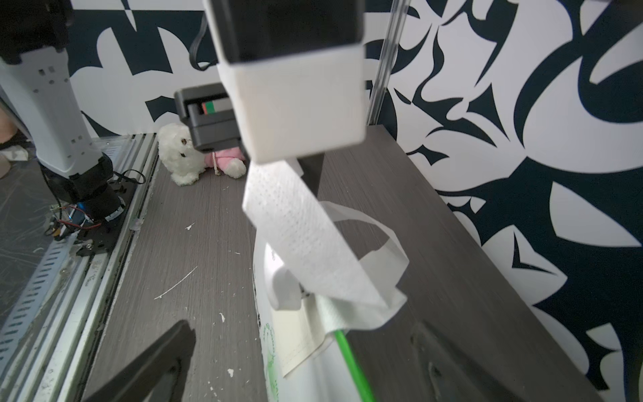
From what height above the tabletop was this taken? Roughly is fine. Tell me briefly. The camera is 39 cm above the tabletop.
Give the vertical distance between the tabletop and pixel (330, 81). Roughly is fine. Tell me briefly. Measured up from the tabletop, pixel (330, 81) is at 37 cm.
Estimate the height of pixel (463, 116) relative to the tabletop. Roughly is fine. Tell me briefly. Pixel (463, 116) is 16 cm above the tabletop.
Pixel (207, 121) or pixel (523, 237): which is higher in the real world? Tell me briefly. The one that's higher is pixel (207, 121).
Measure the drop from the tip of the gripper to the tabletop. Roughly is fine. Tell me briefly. The fingertips are 29 cm off the tabletop.
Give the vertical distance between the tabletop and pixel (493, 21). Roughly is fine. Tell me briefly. Relative to the tabletop, the height of pixel (493, 21) is 32 cm.
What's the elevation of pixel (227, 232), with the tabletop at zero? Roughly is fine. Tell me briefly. Relative to the tabletop, the height of pixel (227, 232) is 0 cm.
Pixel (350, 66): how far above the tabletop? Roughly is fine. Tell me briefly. Relative to the tabletop, the height of pixel (350, 66) is 37 cm.
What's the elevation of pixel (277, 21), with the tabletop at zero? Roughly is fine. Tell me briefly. Measured up from the tabletop, pixel (277, 21) is at 38 cm.
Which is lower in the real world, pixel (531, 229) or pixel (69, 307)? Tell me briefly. The one that's lower is pixel (69, 307).
